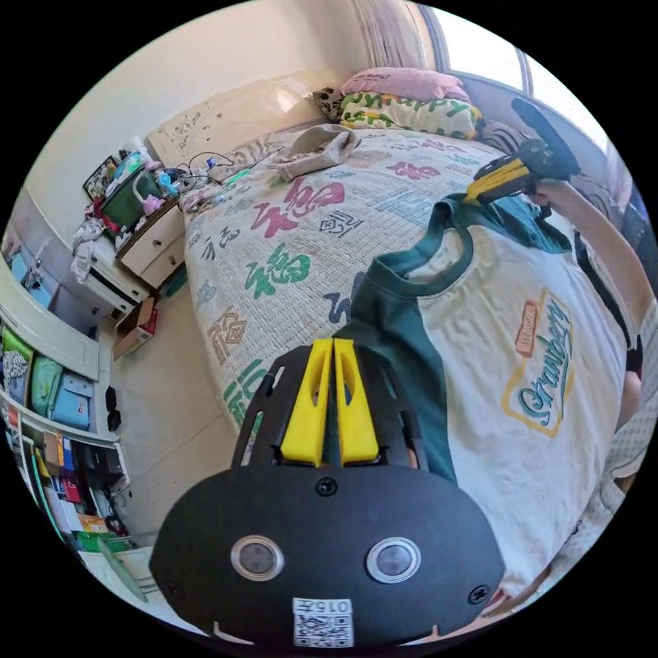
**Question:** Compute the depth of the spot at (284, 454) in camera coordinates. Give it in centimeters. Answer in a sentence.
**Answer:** Seen from the camera, the spot at (284, 454) lies at a depth of 5.9 cm.

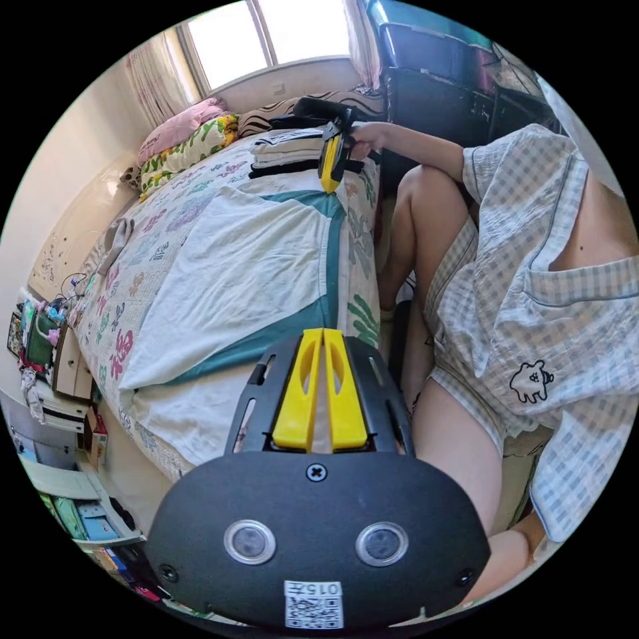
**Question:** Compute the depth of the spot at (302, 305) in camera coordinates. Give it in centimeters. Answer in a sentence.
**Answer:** Seen from the camera, the spot at (302, 305) lies at a depth of 20.0 cm.

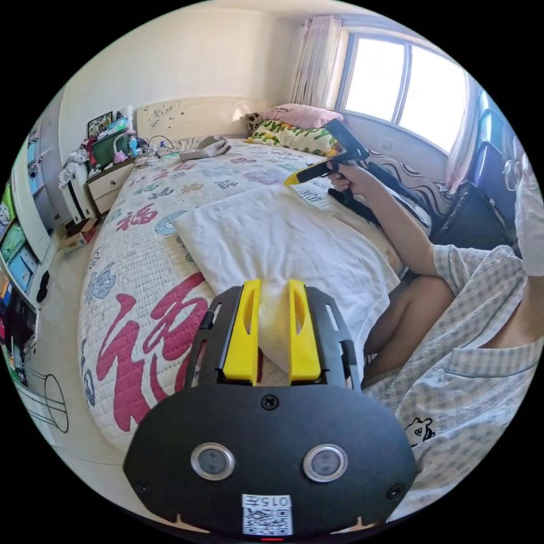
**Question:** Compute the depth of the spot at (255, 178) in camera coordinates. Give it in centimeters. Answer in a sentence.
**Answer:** Seen from the camera, the spot at (255, 178) lies at a depth of 44.4 cm.

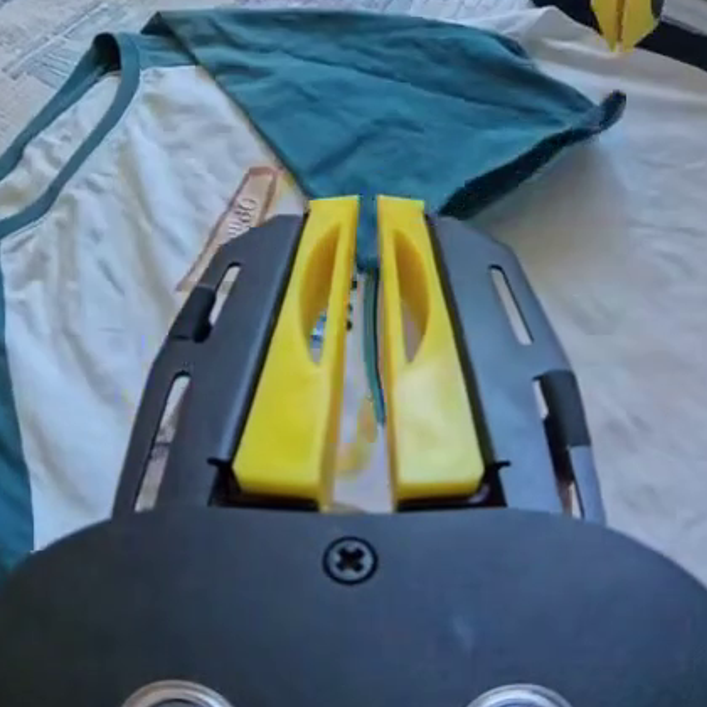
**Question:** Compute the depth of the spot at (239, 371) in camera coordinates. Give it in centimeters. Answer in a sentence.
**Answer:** Seen from the camera, the spot at (239, 371) lies at a depth of 8.1 cm.

